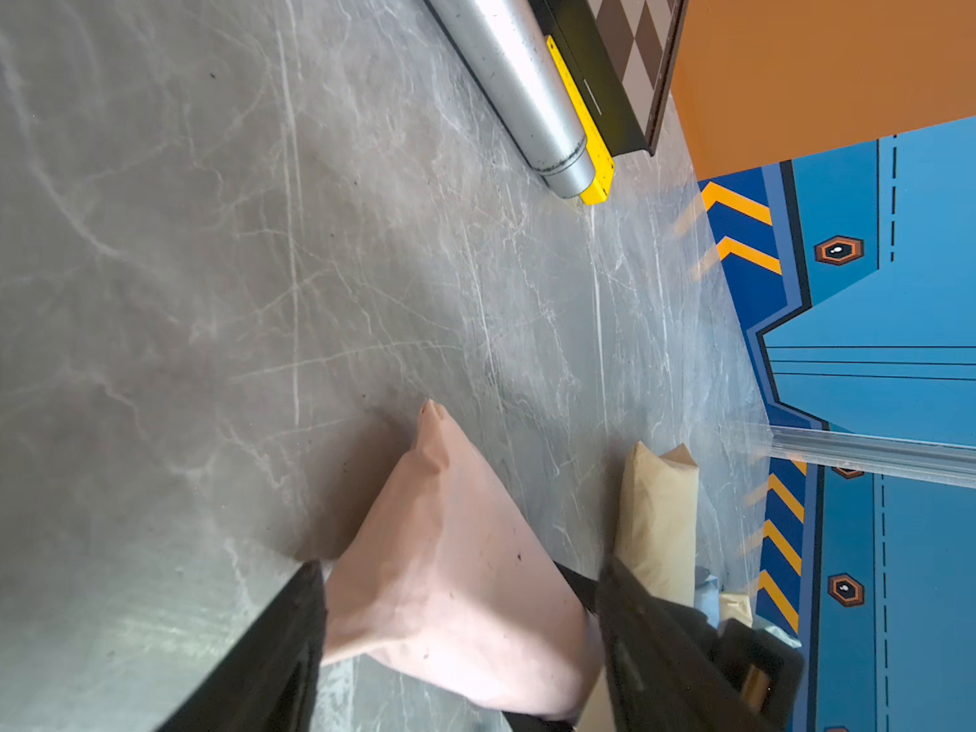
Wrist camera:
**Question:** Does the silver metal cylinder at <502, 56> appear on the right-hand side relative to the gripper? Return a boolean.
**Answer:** True

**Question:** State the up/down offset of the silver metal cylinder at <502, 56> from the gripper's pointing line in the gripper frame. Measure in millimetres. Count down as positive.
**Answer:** -104

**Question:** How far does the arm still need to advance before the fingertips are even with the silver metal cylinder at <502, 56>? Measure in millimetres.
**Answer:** 153

